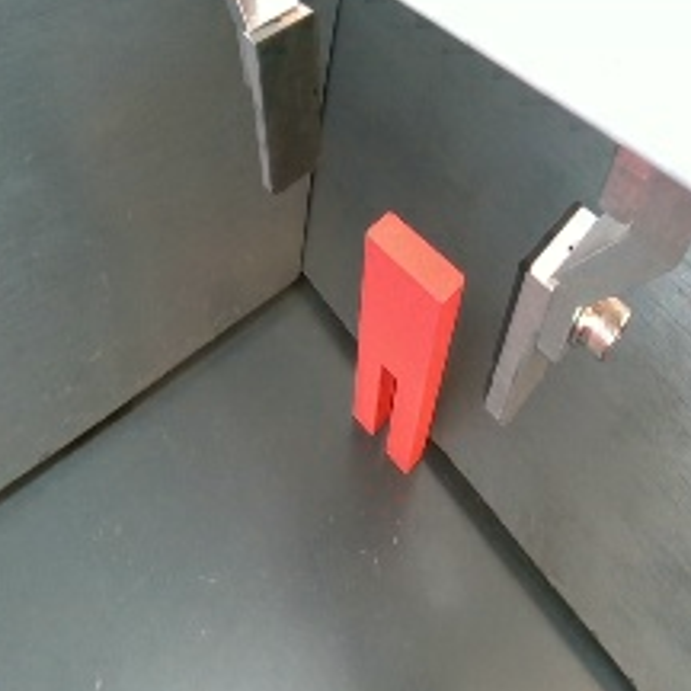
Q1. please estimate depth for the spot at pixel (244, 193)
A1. Around 29.4 cm

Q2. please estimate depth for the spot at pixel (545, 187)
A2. Around 24.3 cm

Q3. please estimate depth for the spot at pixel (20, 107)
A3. Around 23.8 cm

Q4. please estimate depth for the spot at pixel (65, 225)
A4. Around 24.9 cm

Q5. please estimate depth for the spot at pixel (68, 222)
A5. Around 25.0 cm

